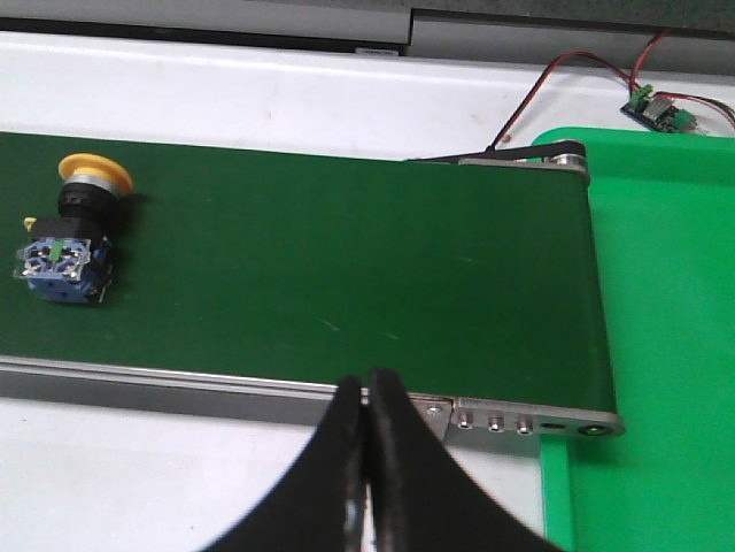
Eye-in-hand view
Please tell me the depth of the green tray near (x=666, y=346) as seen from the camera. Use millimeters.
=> Estimated at 351mm.
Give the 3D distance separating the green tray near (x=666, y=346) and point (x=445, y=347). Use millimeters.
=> Approximately 160mm.
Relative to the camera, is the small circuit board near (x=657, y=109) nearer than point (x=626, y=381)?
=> No.
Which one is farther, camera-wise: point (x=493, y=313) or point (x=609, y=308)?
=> Farther: point (x=609, y=308)
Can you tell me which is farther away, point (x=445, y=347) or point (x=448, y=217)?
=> Point (x=448, y=217) sits farther back.
